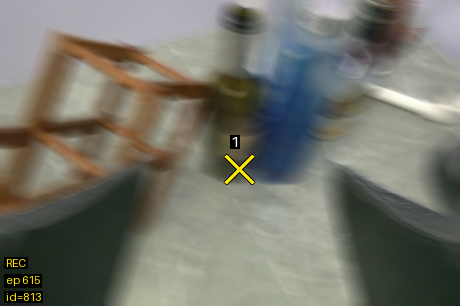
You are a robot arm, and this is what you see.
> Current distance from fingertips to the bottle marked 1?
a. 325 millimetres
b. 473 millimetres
a
